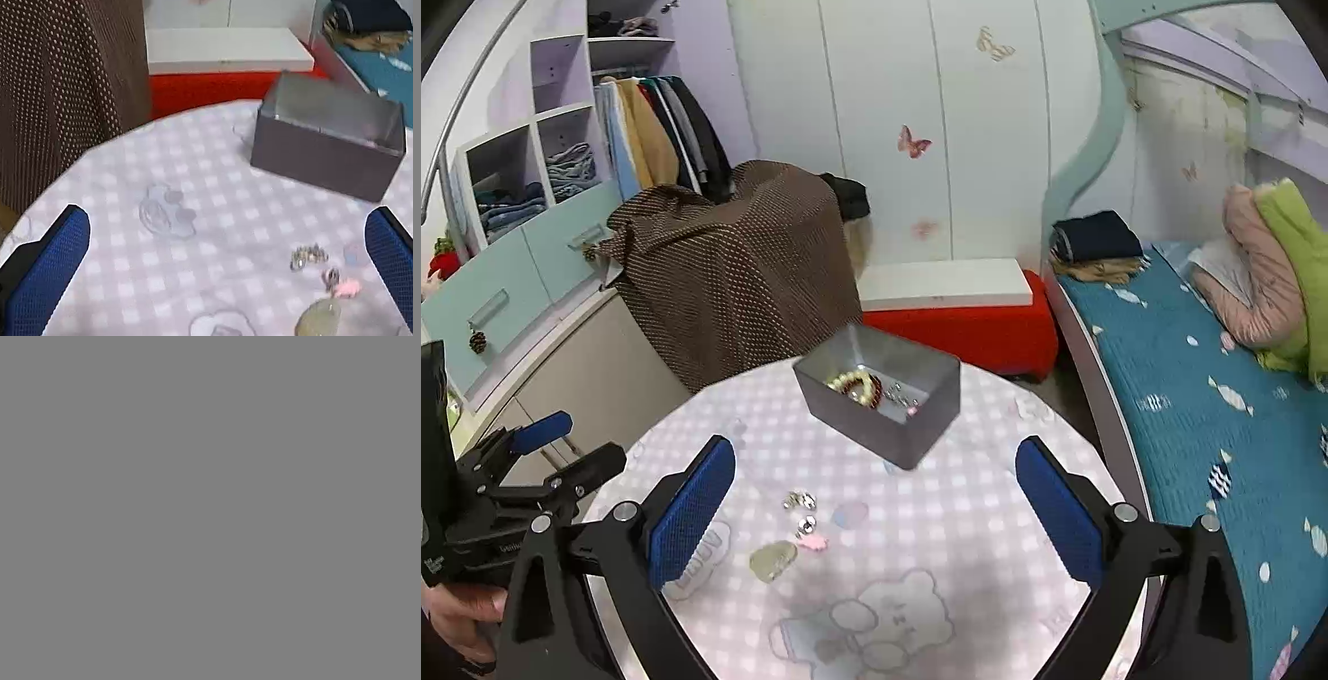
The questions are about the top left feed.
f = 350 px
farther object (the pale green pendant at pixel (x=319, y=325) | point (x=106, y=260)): Point (x=106, y=260)
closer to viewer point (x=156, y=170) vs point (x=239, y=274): Point (x=239, y=274)
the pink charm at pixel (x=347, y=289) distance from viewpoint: 10.0 in
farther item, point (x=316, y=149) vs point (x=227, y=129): Point (x=227, y=129)
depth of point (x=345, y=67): 45.3 in
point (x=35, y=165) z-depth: 30.3 in
